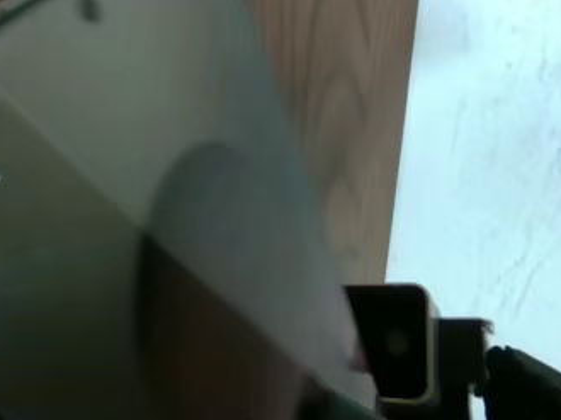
Input: In 3D, how far are the fingertips from the phone at (43, 210)?
Output: 0.049m
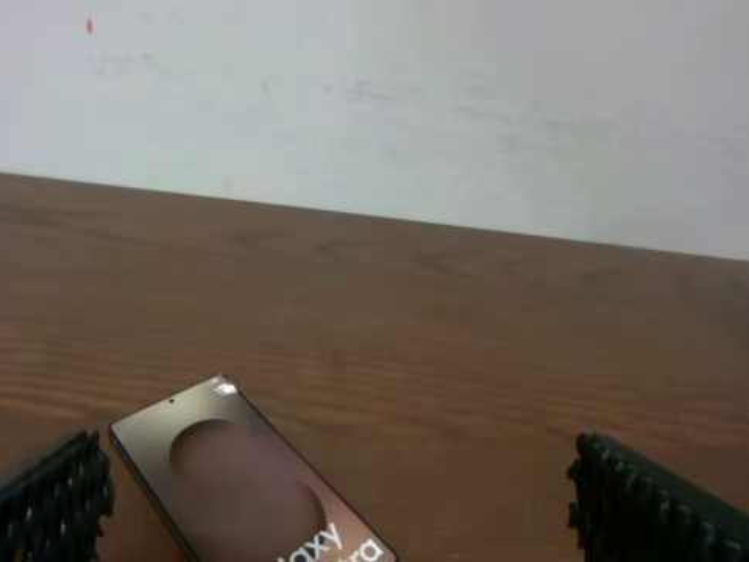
Input: In 3D, how far are the fingertips from the phone at (250, 508)?
Output: 0.193m
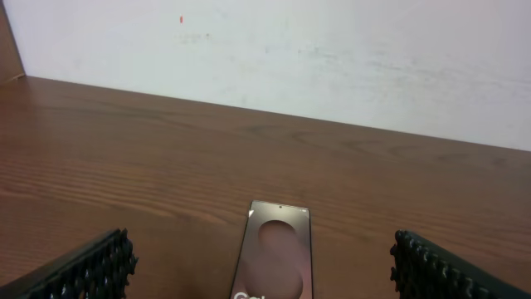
Input: In 3D, how far are the fingertips from the phone at (274, 268)?
Output: 0.198m
